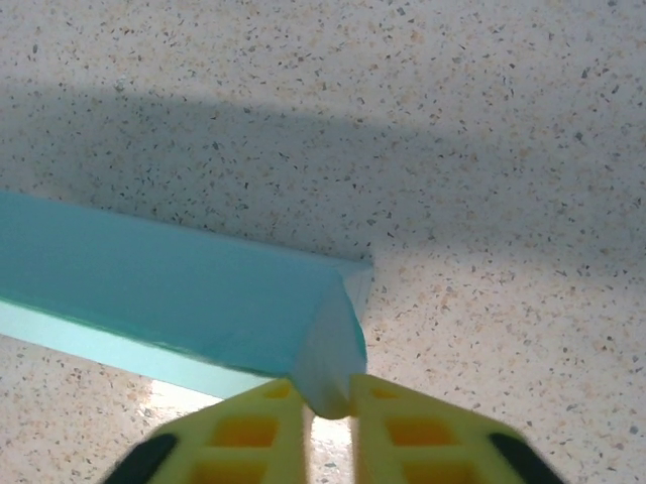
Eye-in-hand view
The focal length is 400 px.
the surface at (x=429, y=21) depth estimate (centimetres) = 20.7
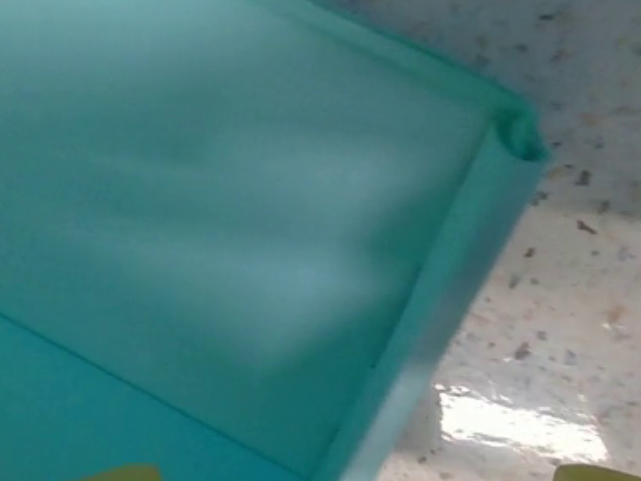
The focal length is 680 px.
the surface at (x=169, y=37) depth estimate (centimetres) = 14.4
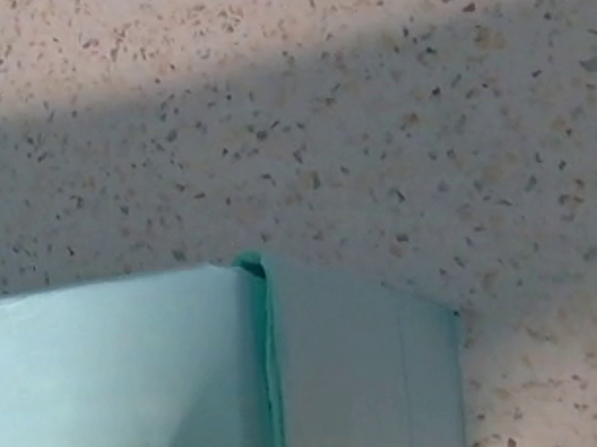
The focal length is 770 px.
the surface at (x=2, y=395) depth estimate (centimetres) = 10.5
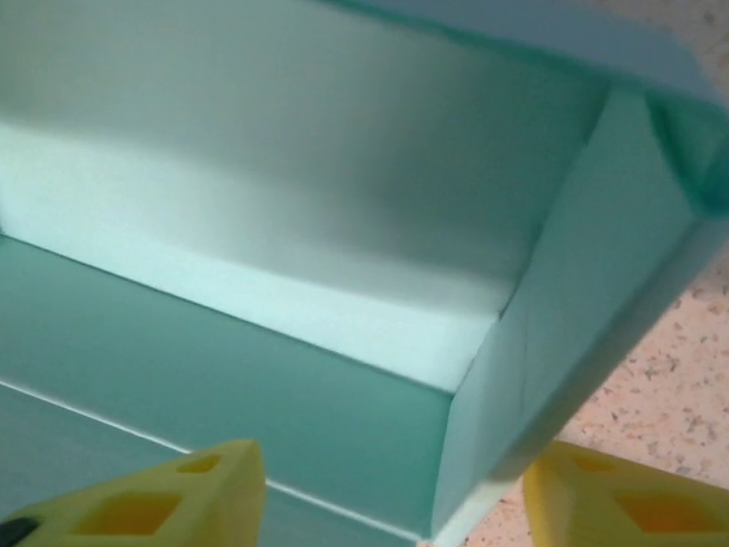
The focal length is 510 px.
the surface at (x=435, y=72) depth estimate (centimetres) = 9.4
